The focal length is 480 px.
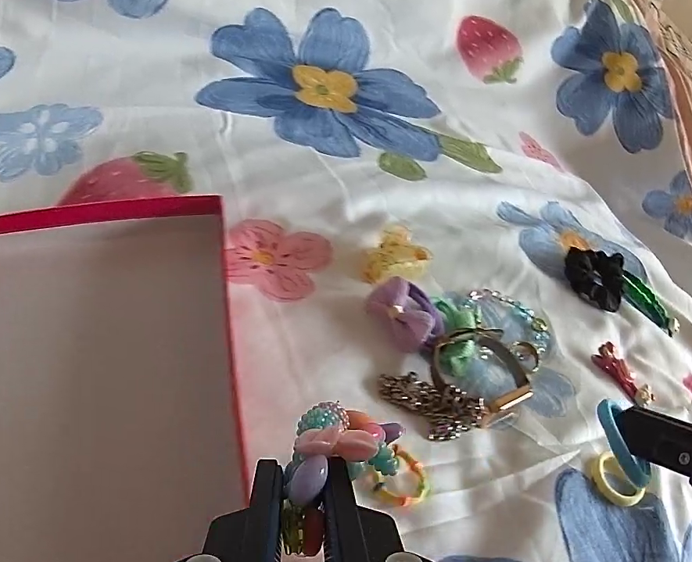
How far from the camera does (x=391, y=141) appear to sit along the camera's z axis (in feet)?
1.651

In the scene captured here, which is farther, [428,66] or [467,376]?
[428,66]

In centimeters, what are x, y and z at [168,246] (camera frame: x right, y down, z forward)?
(-11.6, -2.5, 30.4)

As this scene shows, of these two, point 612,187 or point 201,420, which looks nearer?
point 201,420

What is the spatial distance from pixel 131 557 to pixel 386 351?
0.178 m

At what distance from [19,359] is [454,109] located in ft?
1.848

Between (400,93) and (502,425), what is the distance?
44.5 centimetres

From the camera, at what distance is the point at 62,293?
0.259 meters

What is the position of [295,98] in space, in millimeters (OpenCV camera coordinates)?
(-52, -208, 516)

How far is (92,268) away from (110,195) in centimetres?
8.4

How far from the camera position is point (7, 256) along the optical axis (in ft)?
0.900

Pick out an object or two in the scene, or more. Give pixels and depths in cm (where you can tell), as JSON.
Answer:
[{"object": "pastel bead bracelet", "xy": [339, 441]}, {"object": "red box", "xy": [46, 441], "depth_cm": 18.5}]

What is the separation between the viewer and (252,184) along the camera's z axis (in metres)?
0.371

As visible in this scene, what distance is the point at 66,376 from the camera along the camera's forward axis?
216 mm

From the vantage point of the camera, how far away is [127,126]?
402mm

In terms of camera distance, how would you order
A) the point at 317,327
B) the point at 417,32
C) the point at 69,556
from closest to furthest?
the point at 69,556 → the point at 317,327 → the point at 417,32

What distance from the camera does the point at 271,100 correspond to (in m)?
0.499

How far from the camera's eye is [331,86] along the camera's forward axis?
53.9 centimetres
